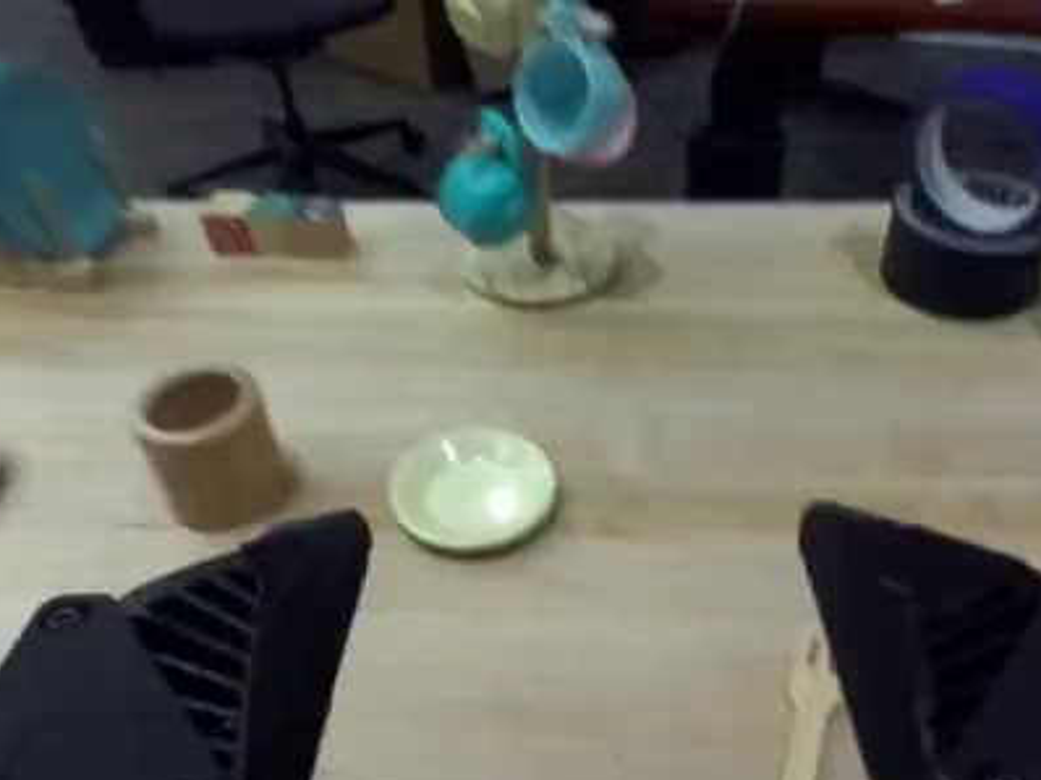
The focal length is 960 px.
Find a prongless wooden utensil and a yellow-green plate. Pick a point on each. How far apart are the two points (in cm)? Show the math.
Prongless wooden utensil: pixel (812, 689), depth ≈ 38.3 cm
Yellow-green plate: pixel (474, 482), depth ≈ 47.2 cm
Offset in the image plane ≈ 16.5 cm
Depth offset = 47.2 - 38.3 = 8.9 cm
Straight-line distance = √(offset in the image plane² + depth offset²) = √(16.5² + 8.9²) = 18.7 cm
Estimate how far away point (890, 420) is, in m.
0.502
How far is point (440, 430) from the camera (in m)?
0.506
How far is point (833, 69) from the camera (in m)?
2.837
